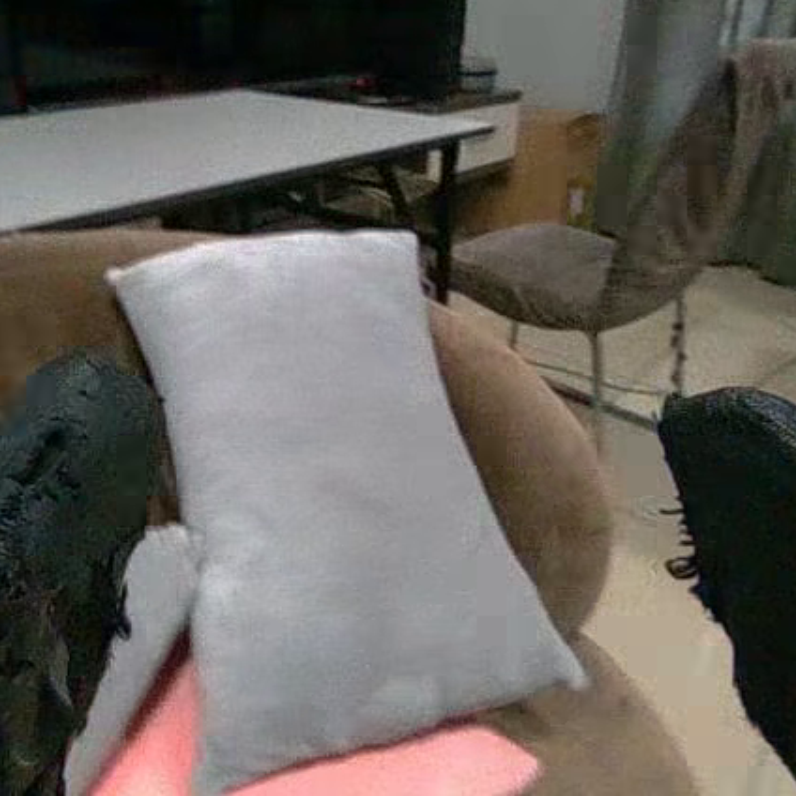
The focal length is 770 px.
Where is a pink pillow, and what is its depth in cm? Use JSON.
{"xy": [466, 759], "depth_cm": 50.2}
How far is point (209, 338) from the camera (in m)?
0.582
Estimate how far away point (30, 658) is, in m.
0.065
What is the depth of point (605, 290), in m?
1.370
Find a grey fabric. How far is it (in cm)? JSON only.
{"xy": [367, 609], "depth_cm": 47.9}
